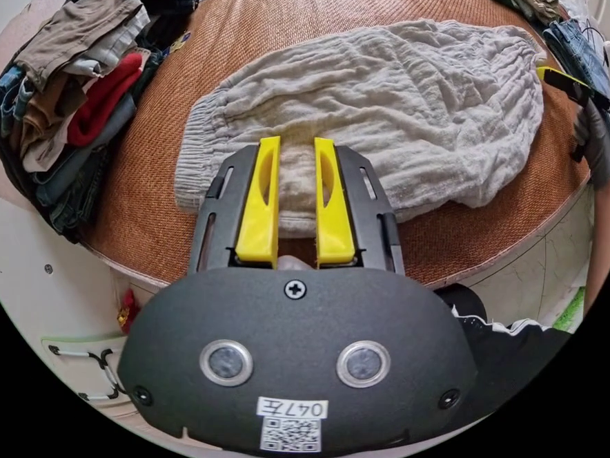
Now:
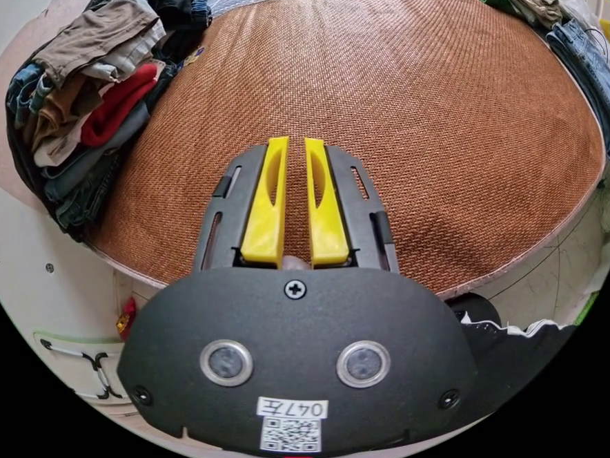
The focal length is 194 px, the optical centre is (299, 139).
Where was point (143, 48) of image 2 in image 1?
[127, 38]
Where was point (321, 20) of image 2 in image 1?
[313, 4]
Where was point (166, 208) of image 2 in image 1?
[160, 205]
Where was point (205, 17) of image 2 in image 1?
[191, 0]
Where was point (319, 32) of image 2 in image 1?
[311, 16]
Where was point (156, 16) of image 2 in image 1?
[140, 3]
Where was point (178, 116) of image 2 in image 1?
[166, 108]
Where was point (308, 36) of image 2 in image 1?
[300, 21]
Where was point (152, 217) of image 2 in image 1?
[146, 215]
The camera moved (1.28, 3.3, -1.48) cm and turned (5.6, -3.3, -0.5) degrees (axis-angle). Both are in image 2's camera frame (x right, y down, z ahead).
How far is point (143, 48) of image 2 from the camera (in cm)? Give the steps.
Match in image 1: (127, 38)
Lens distortion: too large to triangulate
Depth by eye ≈ 55.9 cm
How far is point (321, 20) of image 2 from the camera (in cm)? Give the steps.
Match in image 1: (313, 4)
Lens distortion: too large to triangulate
Depth by eye ≈ 89.5 cm
